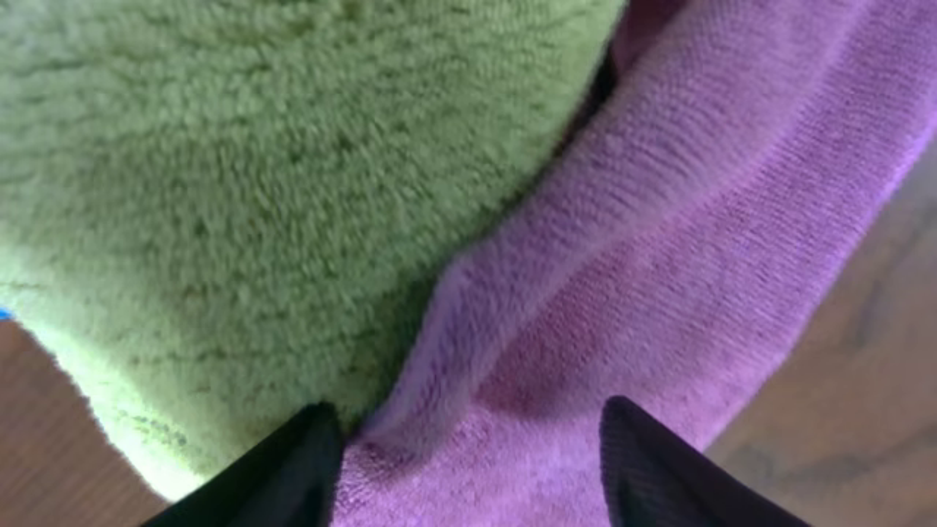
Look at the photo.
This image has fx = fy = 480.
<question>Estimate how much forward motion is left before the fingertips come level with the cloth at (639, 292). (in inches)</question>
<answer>~1.1 in</answer>
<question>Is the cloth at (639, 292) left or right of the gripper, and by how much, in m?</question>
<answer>Right by 0.041 m</answer>
